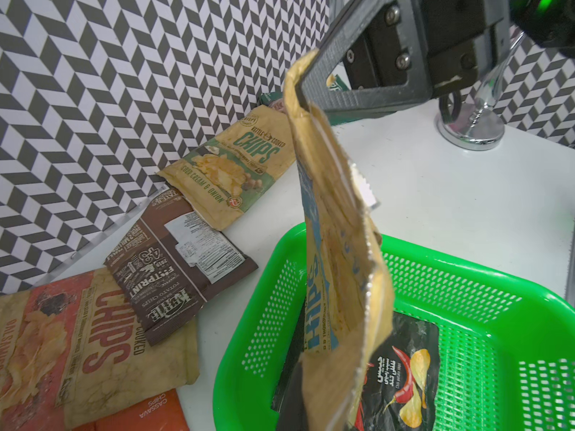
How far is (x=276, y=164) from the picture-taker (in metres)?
0.48

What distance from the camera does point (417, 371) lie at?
0.964 ft

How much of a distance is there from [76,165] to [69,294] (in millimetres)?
185

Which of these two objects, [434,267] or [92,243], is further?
[92,243]

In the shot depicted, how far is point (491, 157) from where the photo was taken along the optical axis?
1.696 feet

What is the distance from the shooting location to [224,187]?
0.45 metres

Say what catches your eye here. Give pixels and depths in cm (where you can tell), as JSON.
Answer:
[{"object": "hanging bag", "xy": [336, 242]}, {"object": "black KRAX bag", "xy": [408, 373], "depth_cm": 29.3}]

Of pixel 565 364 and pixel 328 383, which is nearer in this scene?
pixel 328 383

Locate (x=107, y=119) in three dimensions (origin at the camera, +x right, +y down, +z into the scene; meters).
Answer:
(-0.284, -0.141, 0.405)

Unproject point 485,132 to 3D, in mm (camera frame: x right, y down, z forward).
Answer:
(441, -174, 529)

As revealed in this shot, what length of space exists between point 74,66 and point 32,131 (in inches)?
3.91

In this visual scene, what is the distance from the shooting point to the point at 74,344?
0.32m

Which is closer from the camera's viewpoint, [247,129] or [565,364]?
[565,364]

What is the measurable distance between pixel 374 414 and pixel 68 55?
574 mm

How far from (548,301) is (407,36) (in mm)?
310

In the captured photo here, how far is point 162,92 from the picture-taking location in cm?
45.2

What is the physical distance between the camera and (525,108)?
21.77 inches

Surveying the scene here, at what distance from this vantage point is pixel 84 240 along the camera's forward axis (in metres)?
0.45
